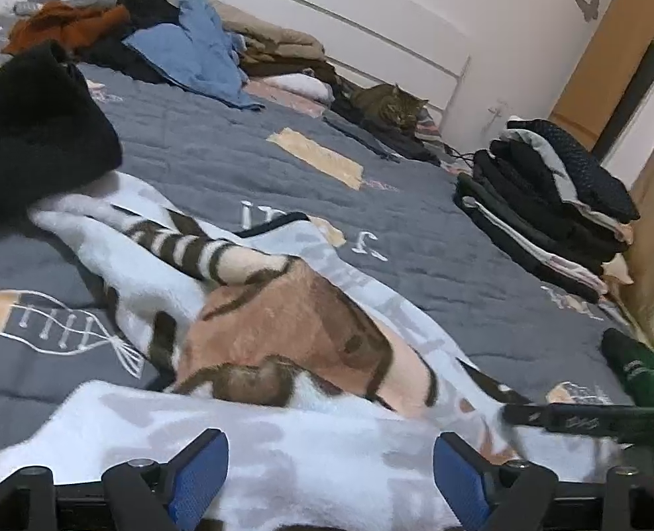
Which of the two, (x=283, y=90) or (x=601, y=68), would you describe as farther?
(x=601, y=68)

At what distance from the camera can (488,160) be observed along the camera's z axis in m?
1.056

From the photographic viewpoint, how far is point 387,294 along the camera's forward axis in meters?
0.473

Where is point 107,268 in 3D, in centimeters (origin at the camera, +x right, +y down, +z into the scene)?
(-14.4, -0.1, 30.2)

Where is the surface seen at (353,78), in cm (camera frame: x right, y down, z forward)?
(9.4, -68.3, 171.1)

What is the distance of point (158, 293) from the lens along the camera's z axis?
0.291 metres

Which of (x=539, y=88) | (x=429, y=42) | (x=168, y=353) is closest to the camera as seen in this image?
(x=168, y=353)

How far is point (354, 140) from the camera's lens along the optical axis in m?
1.214

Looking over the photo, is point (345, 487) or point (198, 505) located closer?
point (198, 505)

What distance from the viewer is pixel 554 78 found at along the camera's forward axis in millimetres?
1971

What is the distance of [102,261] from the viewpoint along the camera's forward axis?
0.998ft

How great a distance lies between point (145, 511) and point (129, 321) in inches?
9.29

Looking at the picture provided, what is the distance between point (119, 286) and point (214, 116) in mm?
640

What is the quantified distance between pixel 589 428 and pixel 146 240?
1.085 ft

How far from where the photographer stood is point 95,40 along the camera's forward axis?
871 mm

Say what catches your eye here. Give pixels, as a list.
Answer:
- blanket [289, 346]

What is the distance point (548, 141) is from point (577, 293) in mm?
320

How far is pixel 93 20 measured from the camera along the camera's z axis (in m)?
0.867
